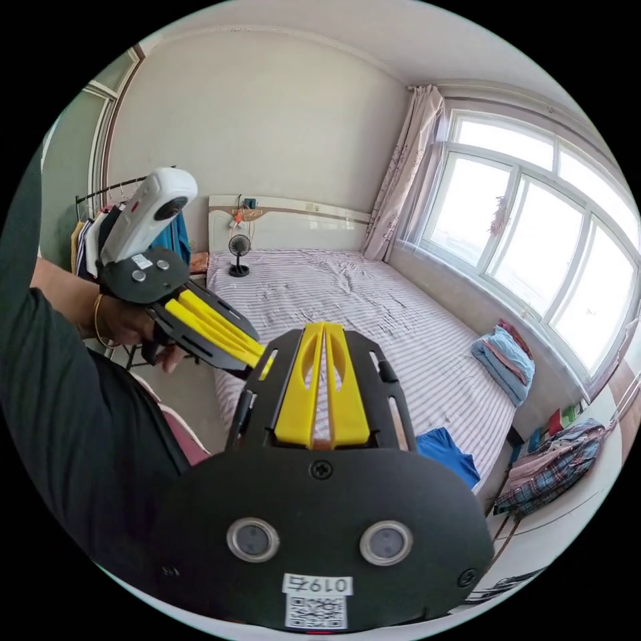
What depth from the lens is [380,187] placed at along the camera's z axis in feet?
6.53

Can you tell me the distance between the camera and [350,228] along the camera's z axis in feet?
7.20

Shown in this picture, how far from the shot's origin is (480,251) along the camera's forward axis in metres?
1.50

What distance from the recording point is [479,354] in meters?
1.13

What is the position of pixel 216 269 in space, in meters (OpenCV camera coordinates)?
(-0.920, -0.492, 1.453)

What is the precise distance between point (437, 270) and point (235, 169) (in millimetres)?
2341

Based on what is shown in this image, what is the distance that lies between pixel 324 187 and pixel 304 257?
34.17 inches

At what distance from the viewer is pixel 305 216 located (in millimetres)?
1871

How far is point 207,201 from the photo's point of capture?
142.5 centimetres

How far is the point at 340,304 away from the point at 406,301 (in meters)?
0.71

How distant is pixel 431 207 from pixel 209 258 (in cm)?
261.2

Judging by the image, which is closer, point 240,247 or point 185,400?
point 185,400

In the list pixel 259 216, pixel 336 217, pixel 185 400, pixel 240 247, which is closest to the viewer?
pixel 185 400

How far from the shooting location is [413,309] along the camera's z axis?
5.065 ft

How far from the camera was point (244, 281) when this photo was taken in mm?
1397

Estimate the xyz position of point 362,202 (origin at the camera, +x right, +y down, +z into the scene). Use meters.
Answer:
(0.543, -1.576, 2.075)

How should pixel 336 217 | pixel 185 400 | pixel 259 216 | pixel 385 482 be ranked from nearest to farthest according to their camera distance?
pixel 385 482
pixel 185 400
pixel 259 216
pixel 336 217

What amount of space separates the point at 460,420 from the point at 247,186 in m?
2.50

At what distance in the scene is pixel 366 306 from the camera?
1436 mm

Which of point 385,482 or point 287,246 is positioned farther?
point 287,246

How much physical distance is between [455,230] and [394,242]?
804mm

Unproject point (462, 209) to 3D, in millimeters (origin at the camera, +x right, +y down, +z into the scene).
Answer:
(1656, -1354, 1559)

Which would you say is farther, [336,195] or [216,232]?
[336,195]
